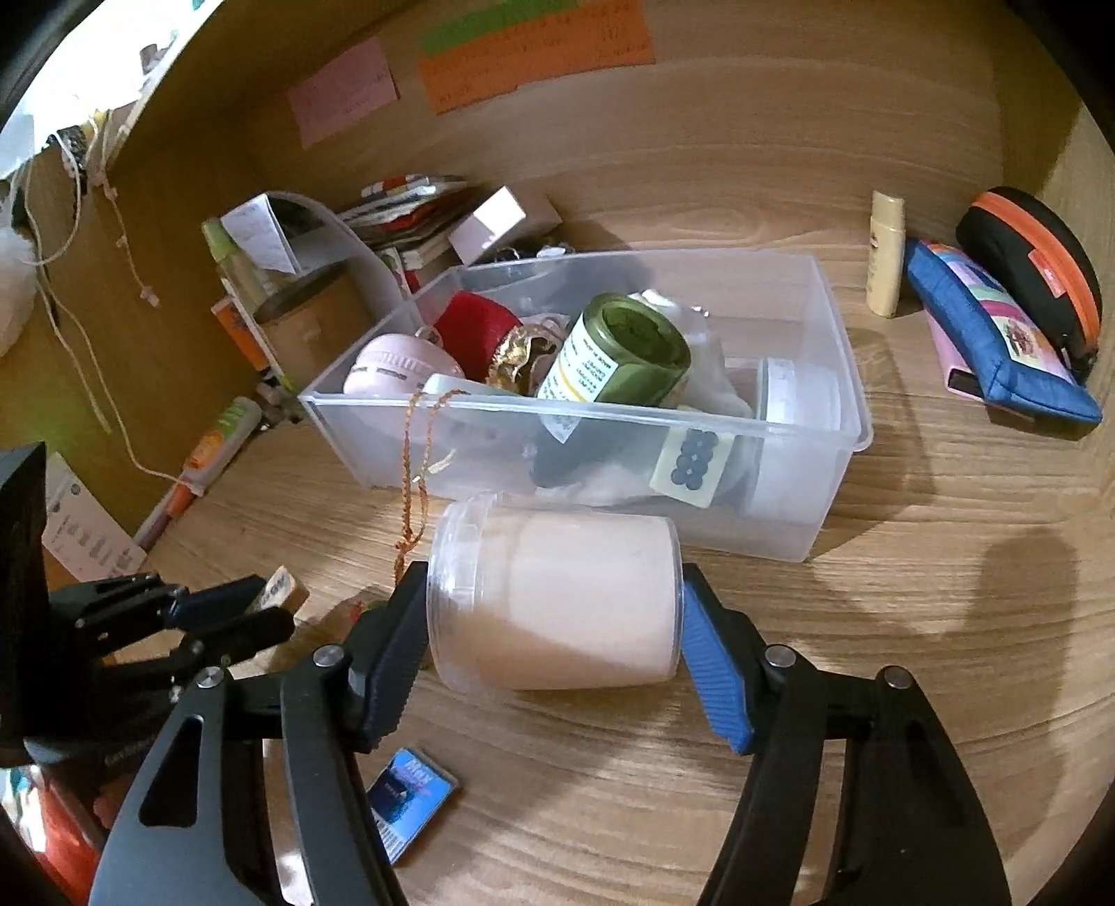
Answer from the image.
Operator: How must the cream tube at pixel <536, 599> translate in the camera frame (left/right, up/down, forward/back) to arrive where the green-lidded jar at pixel <621, 353> is? (in cm)
Robot: Right by 2.5cm; up by 6.8cm; forward by 2.4cm.
Operator: Does the green-lidded jar span more than 1.6cm in width? Yes or no?
Robot: Yes.
